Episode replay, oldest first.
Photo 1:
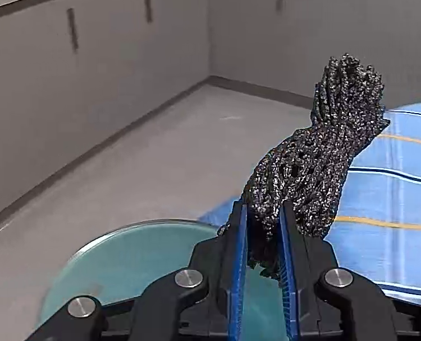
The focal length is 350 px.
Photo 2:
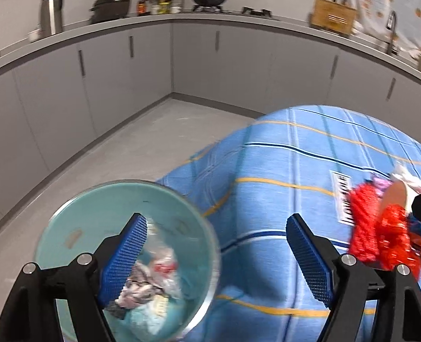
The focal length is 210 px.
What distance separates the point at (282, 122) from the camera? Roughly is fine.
37cm
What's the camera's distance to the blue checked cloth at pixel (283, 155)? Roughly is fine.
30cm
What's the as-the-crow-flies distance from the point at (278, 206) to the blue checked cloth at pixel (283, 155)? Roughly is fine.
10cm
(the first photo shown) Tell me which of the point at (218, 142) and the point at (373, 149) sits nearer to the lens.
the point at (373, 149)
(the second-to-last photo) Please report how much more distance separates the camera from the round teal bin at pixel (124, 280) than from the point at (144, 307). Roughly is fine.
29cm
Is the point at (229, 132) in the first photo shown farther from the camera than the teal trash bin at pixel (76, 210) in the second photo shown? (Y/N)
Y
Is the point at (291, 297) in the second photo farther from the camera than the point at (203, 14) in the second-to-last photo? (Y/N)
N
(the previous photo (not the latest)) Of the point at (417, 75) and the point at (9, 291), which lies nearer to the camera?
the point at (9, 291)
